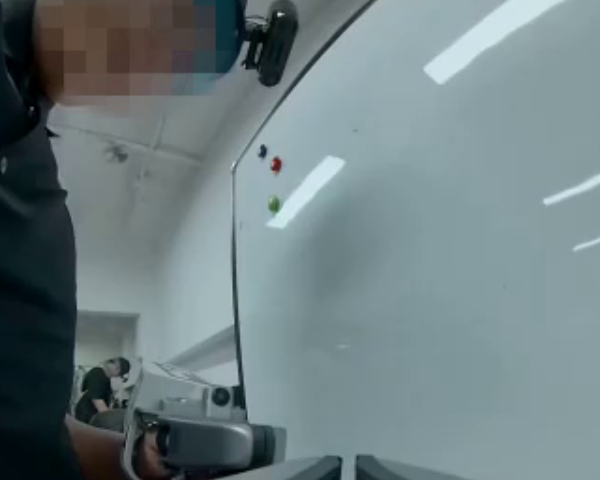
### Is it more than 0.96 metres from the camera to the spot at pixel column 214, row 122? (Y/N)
Y

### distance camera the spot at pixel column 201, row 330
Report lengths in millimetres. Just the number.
1850

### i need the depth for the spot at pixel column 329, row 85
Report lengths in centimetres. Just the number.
47.8

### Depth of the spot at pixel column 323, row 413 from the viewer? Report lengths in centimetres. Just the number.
33.1

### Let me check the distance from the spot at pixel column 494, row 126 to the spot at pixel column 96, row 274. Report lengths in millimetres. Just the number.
3572

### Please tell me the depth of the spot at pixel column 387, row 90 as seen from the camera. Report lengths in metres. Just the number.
0.358

